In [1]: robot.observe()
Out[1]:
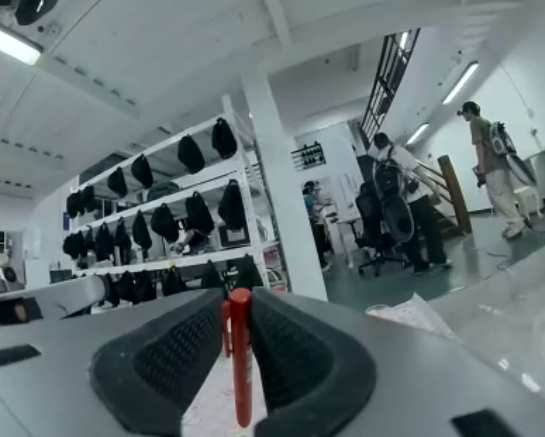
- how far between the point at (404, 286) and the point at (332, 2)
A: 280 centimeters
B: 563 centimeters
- A
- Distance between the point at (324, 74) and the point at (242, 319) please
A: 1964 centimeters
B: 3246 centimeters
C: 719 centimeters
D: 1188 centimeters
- C
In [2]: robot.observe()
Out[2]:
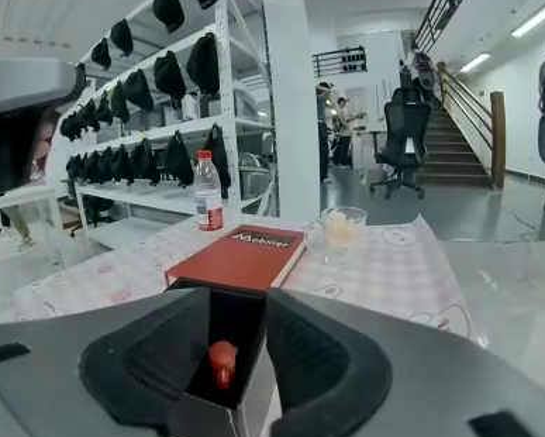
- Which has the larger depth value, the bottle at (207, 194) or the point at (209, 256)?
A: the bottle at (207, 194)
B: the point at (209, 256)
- A
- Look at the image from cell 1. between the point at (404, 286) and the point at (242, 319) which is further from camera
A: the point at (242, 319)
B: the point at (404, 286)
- B
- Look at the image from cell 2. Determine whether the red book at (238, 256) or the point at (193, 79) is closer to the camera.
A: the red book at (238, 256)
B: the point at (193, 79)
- A
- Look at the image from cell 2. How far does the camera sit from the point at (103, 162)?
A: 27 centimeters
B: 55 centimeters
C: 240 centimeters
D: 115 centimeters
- D
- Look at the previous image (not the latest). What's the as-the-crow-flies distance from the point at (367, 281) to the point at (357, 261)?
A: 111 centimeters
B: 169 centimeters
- A
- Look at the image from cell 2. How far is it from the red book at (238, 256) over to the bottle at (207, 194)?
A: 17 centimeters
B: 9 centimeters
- A
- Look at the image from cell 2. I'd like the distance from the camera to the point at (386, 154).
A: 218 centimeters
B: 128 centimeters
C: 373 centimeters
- A
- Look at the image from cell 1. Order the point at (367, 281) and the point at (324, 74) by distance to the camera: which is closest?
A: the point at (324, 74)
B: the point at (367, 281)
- B
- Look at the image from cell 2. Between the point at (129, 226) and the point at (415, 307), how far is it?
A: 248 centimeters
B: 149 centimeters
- A
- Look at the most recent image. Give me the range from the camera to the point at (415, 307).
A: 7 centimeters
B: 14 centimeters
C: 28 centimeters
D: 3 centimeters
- C
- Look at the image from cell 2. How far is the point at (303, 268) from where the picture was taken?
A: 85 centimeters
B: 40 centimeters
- B
